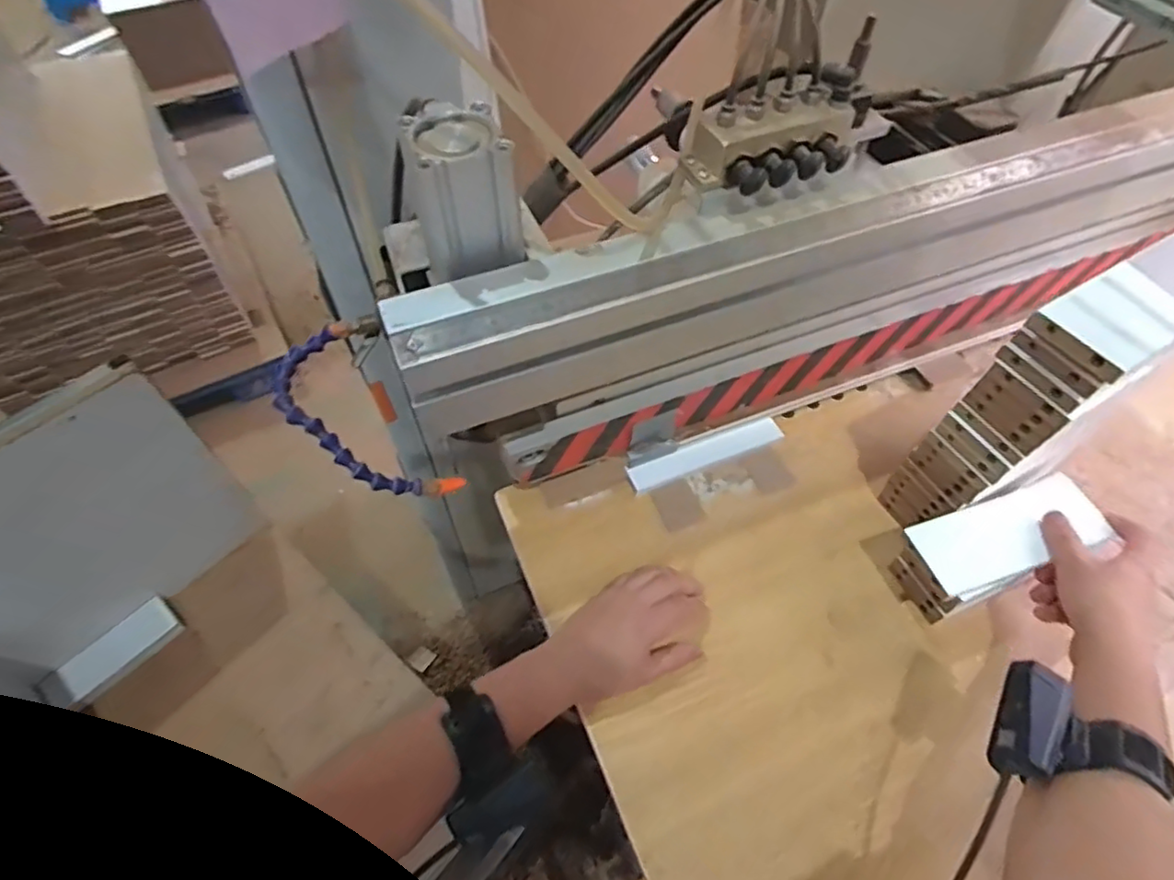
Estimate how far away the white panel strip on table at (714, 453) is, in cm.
63.6
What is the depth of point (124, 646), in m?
0.865
